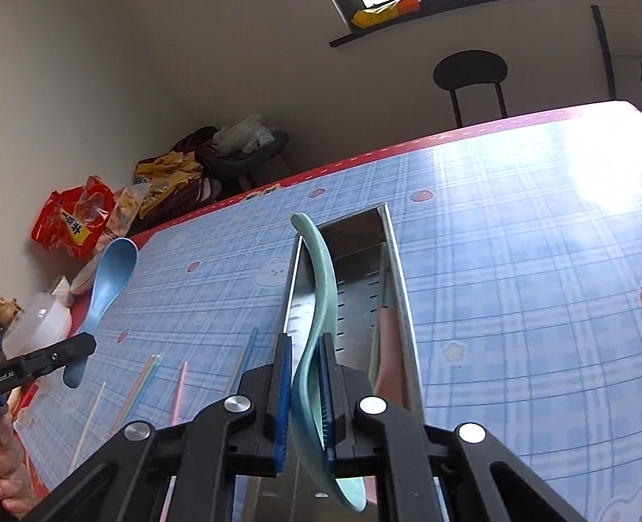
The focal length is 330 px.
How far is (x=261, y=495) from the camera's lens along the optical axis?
0.173 meters

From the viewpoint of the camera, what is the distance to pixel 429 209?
13.17 inches

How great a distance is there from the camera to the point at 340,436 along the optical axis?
0.072 meters

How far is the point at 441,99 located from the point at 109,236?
1211 millimetres

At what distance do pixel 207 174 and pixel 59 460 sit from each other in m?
1.013

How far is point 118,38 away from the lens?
97.3 centimetres

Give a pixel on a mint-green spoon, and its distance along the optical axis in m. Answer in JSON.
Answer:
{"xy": [321, 266], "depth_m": 0.147}

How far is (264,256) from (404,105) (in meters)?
0.954

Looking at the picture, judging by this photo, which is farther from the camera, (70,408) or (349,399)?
(70,408)

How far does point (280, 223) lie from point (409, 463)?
16.92 inches

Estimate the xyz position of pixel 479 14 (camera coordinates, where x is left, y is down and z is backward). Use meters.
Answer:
(-0.558, -0.832, -0.774)

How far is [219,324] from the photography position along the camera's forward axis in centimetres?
34.3

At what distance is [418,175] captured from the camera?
39.8cm

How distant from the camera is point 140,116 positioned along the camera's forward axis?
1100mm

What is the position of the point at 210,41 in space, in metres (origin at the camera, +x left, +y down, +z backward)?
(0.438, -0.900, -1.058)

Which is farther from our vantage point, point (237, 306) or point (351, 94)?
point (351, 94)

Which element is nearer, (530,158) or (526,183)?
(526,183)

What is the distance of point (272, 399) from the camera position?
0.083 metres
